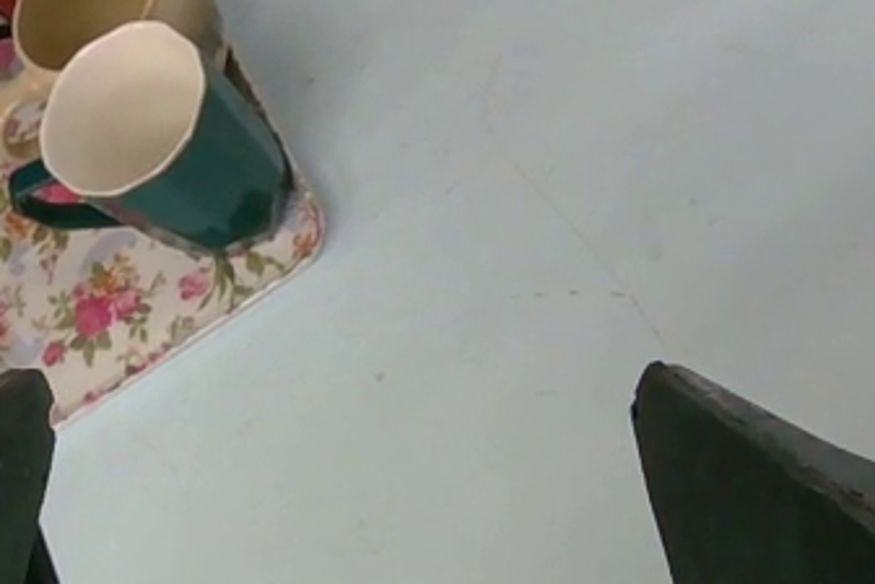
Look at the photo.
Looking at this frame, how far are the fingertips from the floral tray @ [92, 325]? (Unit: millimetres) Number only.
416
